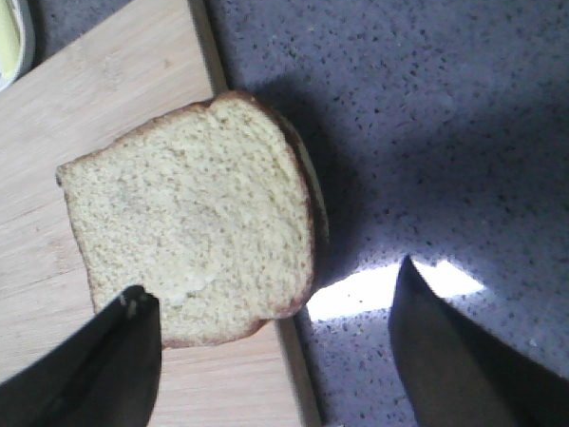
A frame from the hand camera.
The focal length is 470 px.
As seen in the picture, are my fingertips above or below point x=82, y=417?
Above
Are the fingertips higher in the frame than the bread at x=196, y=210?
No
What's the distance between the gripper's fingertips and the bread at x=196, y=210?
Around 4 inches
